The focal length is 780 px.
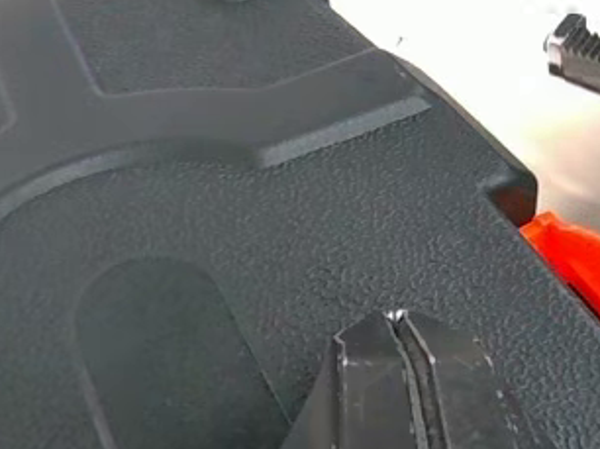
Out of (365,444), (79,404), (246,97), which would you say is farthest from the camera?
(246,97)

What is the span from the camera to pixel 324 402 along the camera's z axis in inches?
3.00

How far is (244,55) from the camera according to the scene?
149mm

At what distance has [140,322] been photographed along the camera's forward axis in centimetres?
11.0

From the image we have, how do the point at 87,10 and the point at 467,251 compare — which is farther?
the point at 87,10

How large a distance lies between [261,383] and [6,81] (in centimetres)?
7.9

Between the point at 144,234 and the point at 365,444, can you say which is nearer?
the point at 365,444

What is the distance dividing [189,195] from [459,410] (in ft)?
0.227

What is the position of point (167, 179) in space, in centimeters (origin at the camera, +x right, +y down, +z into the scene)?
(-2.1, -0.7, 12.9)

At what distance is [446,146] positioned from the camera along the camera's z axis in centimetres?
13.2

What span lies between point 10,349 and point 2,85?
5.7 cm

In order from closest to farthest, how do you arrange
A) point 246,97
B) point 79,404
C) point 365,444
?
point 365,444 → point 79,404 → point 246,97

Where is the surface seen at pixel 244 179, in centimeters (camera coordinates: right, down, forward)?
(-0.9, -0.7, 12.8)

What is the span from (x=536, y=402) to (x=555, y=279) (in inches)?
0.83

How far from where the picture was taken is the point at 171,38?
15.3cm

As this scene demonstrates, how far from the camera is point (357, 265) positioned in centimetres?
11.6

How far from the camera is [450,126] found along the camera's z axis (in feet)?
0.444

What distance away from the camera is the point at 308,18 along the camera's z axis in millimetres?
158

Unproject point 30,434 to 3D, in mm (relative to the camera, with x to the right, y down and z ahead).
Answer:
(-34, 27, 97)

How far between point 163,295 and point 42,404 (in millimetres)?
23

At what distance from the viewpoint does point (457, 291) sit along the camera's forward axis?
112mm
